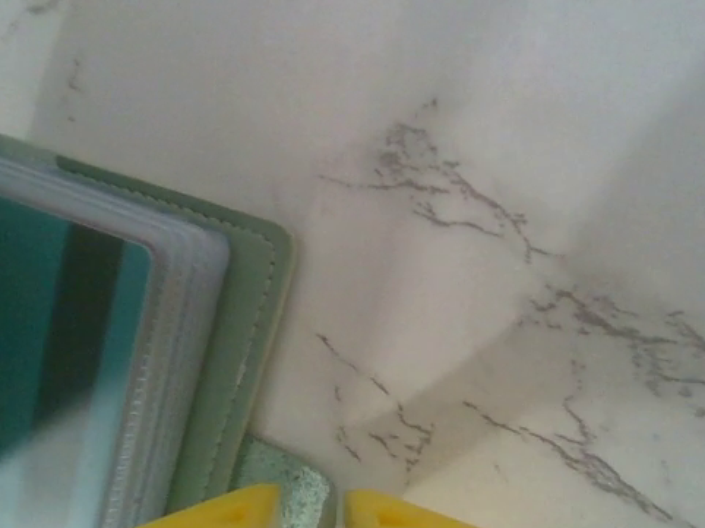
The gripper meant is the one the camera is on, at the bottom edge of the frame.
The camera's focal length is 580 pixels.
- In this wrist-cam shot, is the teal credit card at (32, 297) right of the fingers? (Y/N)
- N
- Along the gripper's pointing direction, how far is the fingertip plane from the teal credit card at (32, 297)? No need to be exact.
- 2 cm forward.
